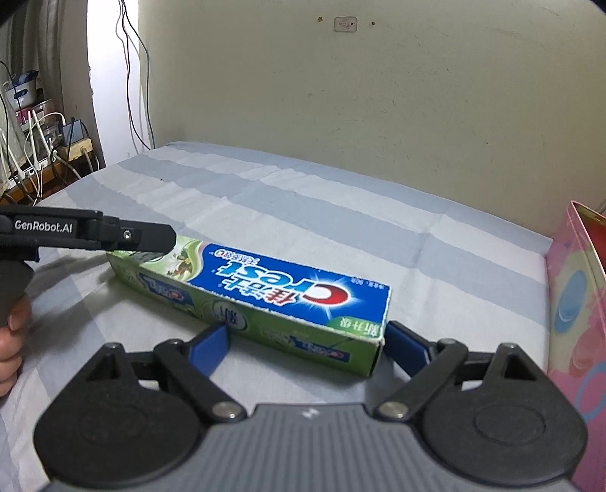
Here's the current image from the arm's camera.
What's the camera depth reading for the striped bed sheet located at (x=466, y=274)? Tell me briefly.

The striped bed sheet located at (x=466, y=274) sits about 7.7 in away.

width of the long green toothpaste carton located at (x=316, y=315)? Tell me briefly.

Looks like 1.7 in.

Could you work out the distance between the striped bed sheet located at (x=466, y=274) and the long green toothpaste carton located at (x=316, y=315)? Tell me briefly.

Roughly 5.6 in in a straight line.

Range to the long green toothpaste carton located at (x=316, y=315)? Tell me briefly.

Depth: 4.6 in.

